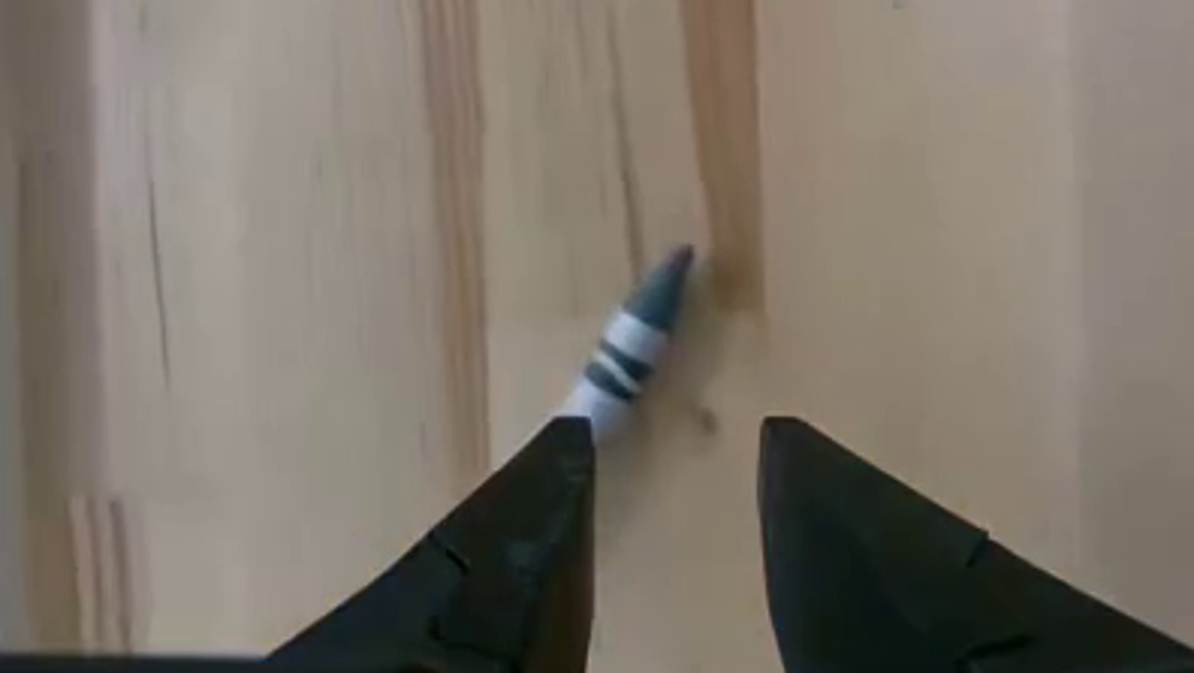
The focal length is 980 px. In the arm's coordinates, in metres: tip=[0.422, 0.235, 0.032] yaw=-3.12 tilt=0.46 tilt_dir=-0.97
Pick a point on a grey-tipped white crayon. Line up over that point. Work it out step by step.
Grey-tipped white crayon: pixel (607, 390)
Spot straight below the gripper: (731, 435)
Gap right in the picture ≈ -0.018 m
Gap up in the picture ≈ 0.006 m
Picture right, in the arm's axes = (cos(yaw), sin(yaw)) = (cos(-3.12), sin(-3.12)) = (-1.000, -0.022)
Picture up, in the arm's axes = (-sin(yaw), cos(yaw)) = (0.022, -1.000)
Move = gap right * picture right + gap up * picture up = -0.018 * (-1.000, -0.022) + 0.006 * (0.022, -1.000) = (0.018, -0.006) m
Target = tip + move = (0.422, 0.235) + (0.018, -0.006) = (0.440, 0.229) m
Distance to move = sqrt(0.018^2 + (-0.006)^2) = 0.019 m
Lined up to begin with (within 0.02 m)? 0.019 < 0.02, so yes
